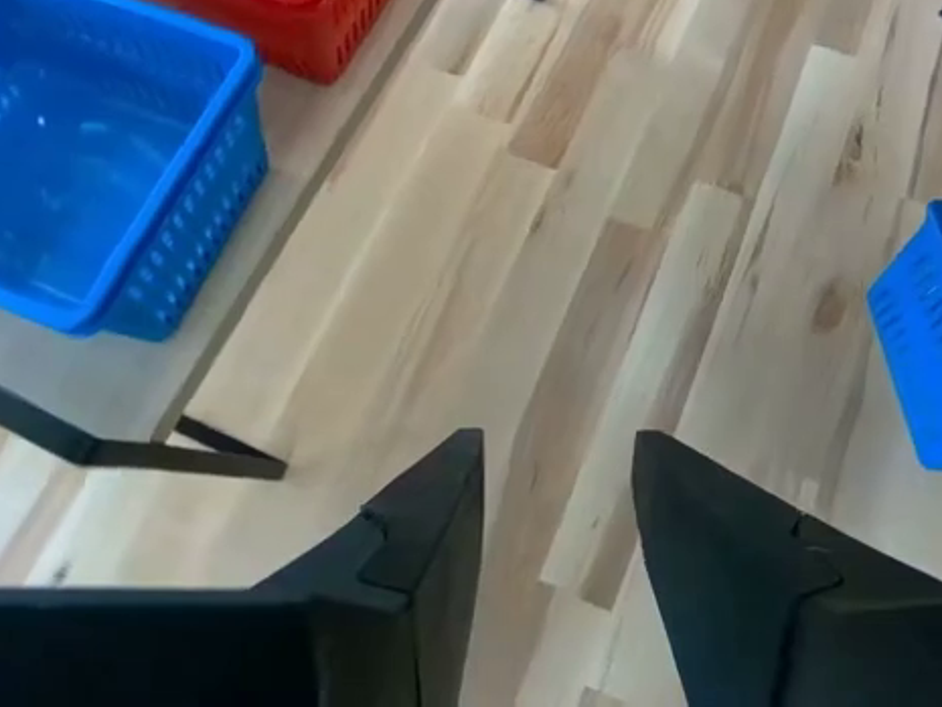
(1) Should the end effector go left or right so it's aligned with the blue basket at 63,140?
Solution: Left.
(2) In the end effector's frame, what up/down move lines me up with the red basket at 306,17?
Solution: Up: 8.8 cm.
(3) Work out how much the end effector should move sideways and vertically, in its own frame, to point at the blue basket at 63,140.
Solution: Left: 20.6 cm and up: 4.4 cm.
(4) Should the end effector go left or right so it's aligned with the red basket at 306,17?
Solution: Left.
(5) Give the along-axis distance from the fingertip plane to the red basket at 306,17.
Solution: Roughly 17.0 cm.
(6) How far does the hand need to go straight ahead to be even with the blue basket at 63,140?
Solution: Roughly 20.0 cm.
